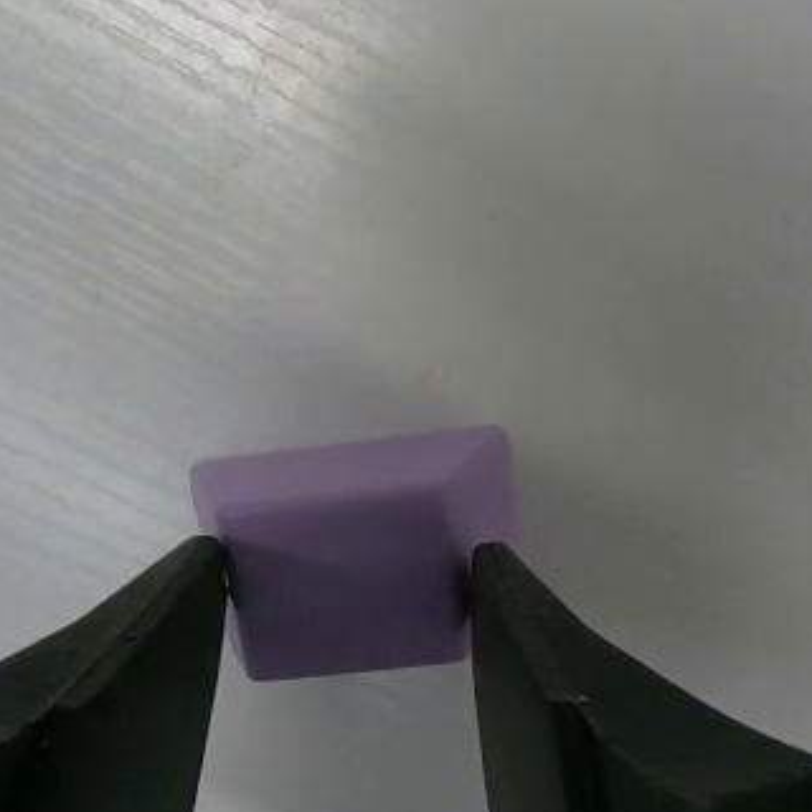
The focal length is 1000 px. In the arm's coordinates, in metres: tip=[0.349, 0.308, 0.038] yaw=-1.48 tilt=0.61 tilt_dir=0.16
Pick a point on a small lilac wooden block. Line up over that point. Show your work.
Small lilac wooden block: pixel (351, 539)
Spot straight below the gripper: (345, 559)
Gap right in the image ~ 0.001 m
Gap up in the image ~ 0.003 m
Image right, in the arm's axes = (cos(yaw), sin(yaw)) = (cos(-1.48), sin(-1.48)) = (0.091, -0.996)
Image up, in the arm's axes = (-sin(yaw), cos(yaw)) = (0.996, 0.091)
Move = gap right * image right + gap up * image up = 0.001 * (0.091, -0.996) + 0.003 * (0.996, 0.091) = (0.003, -0.001) m
New position = tip + move = (0.349, 0.308) + (0.003, -0.001) = (0.352, 0.307) m
Distance to move = sqrt(0.003**2 + (-0.001)**2) = 0.003 m
Already lined up (within 0.02 m)? 0.003 < 0.02, so yes
